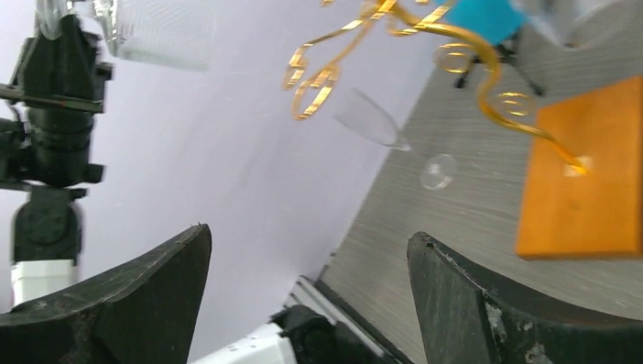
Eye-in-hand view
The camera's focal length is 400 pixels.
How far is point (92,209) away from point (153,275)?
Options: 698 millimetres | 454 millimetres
698 millimetres
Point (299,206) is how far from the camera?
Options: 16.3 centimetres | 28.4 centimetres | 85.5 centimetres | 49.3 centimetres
85.5 centimetres
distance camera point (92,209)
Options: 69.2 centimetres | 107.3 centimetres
69.2 centimetres
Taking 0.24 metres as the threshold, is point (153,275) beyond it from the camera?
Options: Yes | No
No
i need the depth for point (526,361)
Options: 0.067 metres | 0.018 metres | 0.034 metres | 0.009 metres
0.067 metres
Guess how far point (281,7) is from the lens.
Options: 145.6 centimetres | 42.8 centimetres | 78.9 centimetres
78.9 centimetres
